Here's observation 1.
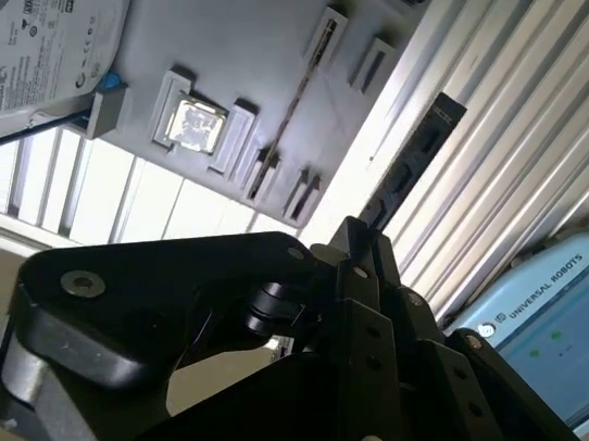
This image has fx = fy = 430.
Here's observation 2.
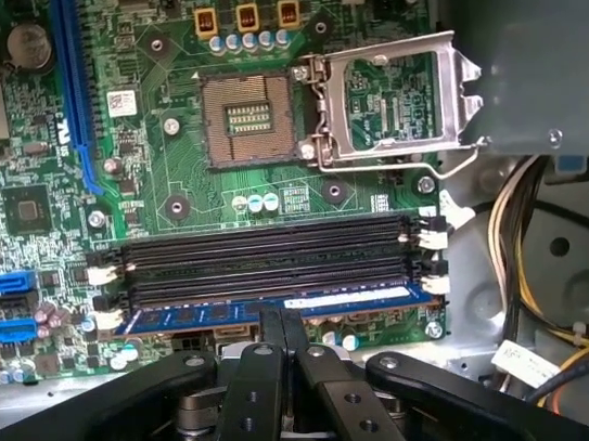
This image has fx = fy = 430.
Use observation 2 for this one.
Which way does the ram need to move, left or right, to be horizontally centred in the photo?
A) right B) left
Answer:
A) right
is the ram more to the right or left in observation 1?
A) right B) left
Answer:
A) right
